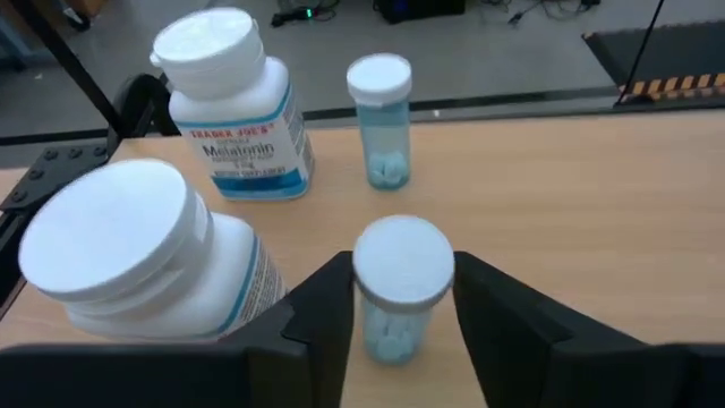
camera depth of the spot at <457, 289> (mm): 99
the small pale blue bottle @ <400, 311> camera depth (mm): 91
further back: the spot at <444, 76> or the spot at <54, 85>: spot at <54, 85>
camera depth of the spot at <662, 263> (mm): 149
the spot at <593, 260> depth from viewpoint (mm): 153
